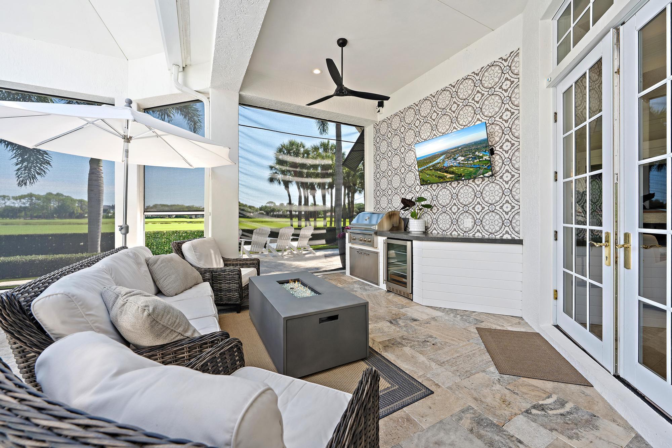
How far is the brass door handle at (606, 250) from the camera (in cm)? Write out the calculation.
Edge pixels: (607, 231), (607, 265)
Actual size ≈ 26.1 cm
Size in pixels = 265 - 231 = 34 px
Focal length ≈ 260 px
Distance = focal length × actual size / size in pixels = 260 × 26.1 / 34 = 199.6 cm
